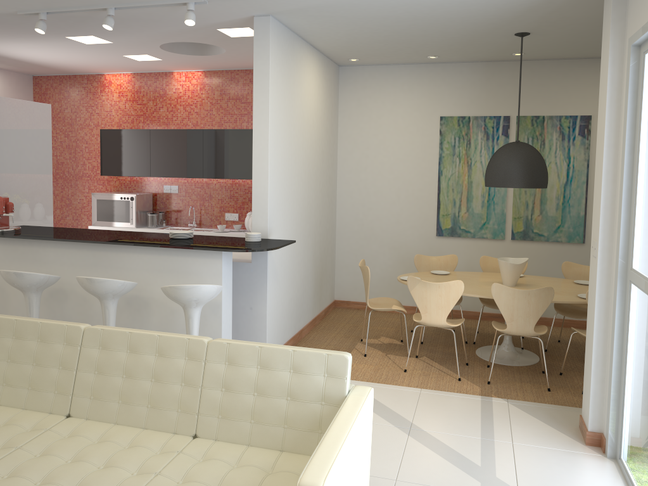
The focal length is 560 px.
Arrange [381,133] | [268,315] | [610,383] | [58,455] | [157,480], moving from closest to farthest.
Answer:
[157,480] → [58,455] → [610,383] → [268,315] → [381,133]

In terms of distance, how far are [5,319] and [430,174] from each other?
5063 mm

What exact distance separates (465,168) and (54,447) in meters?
5.45

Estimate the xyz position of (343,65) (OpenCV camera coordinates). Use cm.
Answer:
(25, -231, 718)

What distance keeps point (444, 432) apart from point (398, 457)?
20.4 inches

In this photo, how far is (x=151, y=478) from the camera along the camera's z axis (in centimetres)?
261

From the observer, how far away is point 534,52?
619 centimetres

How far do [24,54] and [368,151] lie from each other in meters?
4.45

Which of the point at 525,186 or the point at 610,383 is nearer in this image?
the point at 610,383

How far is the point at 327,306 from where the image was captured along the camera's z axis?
723 cm

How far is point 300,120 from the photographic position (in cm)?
578

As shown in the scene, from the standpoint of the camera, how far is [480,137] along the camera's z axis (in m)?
6.81

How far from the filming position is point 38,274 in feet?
14.6

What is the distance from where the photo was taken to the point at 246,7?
4.62m

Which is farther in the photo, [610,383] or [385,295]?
[385,295]

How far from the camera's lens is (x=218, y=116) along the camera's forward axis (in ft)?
25.4

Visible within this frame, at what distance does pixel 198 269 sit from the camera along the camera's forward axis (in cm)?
460

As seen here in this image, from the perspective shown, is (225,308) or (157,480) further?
(225,308)

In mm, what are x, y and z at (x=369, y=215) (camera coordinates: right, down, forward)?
(596, -366, 7326)

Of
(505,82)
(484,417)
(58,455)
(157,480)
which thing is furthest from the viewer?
(505,82)

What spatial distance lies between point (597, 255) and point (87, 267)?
4051 millimetres

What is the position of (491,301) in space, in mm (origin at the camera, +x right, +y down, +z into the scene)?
(1818, 637, 6146)

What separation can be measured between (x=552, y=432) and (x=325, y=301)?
349cm
